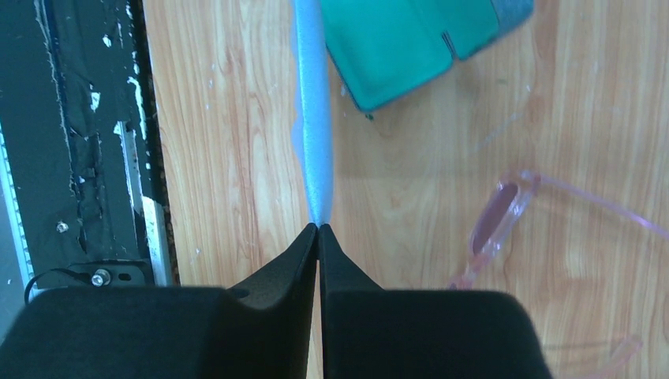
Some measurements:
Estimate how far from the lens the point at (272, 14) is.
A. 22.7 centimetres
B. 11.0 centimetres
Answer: A
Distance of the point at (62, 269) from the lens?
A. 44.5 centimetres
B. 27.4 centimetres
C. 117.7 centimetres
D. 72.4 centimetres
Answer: B
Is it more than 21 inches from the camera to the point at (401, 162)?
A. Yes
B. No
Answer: B
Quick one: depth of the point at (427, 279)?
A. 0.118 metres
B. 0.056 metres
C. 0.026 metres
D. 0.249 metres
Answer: D
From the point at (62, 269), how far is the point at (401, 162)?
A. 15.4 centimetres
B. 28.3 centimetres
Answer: B
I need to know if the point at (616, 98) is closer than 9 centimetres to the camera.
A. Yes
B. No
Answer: B
